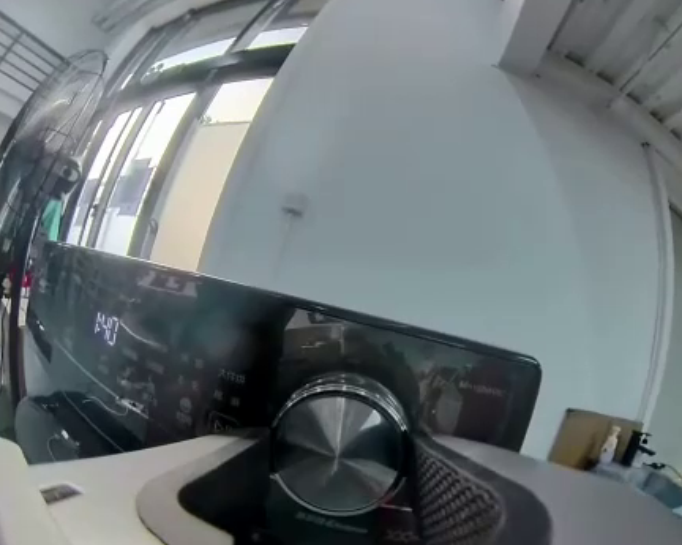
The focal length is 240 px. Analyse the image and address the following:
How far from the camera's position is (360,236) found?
95.3cm

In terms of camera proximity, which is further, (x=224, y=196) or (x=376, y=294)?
(x=224, y=196)

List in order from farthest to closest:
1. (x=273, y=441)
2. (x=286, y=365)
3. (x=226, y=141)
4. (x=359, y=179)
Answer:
(x=226, y=141)
(x=359, y=179)
(x=286, y=365)
(x=273, y=441)

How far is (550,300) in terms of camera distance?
80.4cm

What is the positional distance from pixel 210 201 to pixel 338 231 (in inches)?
43.15

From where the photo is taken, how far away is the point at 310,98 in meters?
1.114

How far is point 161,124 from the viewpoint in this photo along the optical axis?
1.805 meters

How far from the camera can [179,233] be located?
1.547 m

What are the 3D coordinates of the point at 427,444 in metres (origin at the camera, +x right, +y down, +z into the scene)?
(0.032, 0.062, 0.071)

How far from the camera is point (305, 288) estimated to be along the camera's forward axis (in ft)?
3.110

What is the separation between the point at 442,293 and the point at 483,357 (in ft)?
2.736

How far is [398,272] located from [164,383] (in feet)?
2.832

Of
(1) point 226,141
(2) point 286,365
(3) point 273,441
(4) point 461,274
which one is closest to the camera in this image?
(3) point 273,441

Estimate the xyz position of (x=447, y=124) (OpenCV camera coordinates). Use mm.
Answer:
(476, -696, 993)

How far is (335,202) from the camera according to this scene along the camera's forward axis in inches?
39.04

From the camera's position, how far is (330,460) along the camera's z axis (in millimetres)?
77

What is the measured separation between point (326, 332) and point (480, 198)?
41.47 inches

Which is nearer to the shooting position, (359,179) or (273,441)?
(273,441)

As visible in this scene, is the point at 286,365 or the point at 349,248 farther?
the point at 349,248

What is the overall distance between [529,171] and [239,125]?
6.076 ft

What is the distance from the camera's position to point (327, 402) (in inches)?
3.39

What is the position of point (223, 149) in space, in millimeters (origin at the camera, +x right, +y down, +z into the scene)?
(-844, -921, 1609)

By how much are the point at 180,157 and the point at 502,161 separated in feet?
7.069
